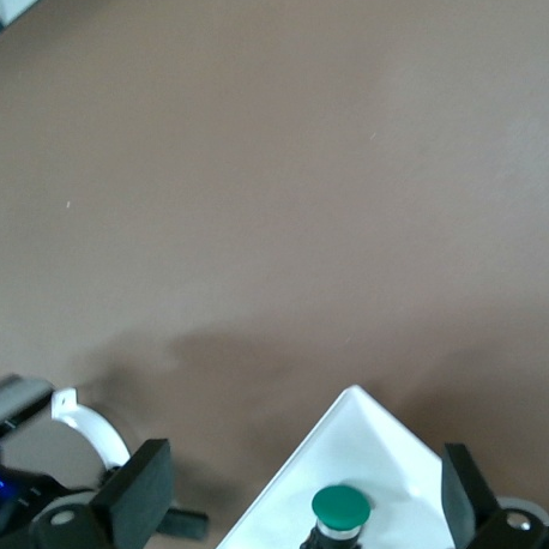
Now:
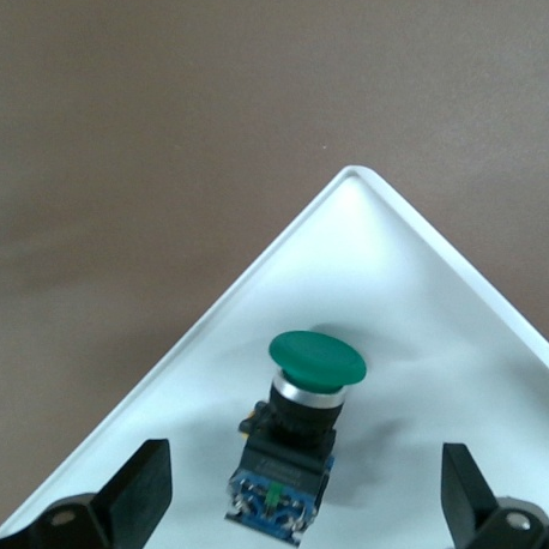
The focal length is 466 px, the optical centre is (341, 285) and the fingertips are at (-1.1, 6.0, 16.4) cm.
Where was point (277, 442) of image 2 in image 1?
out of view
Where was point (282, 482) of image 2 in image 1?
out of view
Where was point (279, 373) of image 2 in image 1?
[318, 518]
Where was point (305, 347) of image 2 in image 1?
[332, 501]
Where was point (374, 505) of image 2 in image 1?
out of view
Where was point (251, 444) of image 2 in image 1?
out of view
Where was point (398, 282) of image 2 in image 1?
[387, 454]
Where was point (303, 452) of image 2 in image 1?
out of view
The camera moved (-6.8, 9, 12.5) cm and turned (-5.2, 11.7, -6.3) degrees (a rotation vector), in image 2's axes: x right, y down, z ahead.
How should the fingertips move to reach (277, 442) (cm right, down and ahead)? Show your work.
Match in image 1: out of view, so can't triangulate
Depth ≈ 19.5 cm
Right of the camera = (x - centre x) × depth / focal length = (277 - 341) × 19.5 / 466 = -2.7 cm
Down from the camera = (y - centre y) × depth / focal length = (442 - 285) × 19.5 / 466 = 6.6 cm
From the fingertips = (right, down, depth) - fingertips = (-2.7, 6.6, 19.5) - (-1.1, 6.0, 16.4) = (-1.6, 0.6, 3.1) cm
If I closed now, would that point be between the fingertips? no
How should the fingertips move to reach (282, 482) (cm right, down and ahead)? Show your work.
Match in image 1: out of view, so can't triangulate
Depth ≈ 19.2 cm
Right of the camera = (x - centre x) × depth / focal length = (282 - 341) × 19.2 / 466 = -2.4 cm
Down from the camera = (y - centre y) × depth / focal length = (482 - 285) × 19.2 / 466 = 8.1 cm
From the fingertips = (right, down, depth) - fingertips = (-2.4, 8.1, 19.2) - (-1.1, 6.0, 16.4) = (-1.3, 2.1, 2.8) cm
If I closed now, would that point be between the fingertips? no
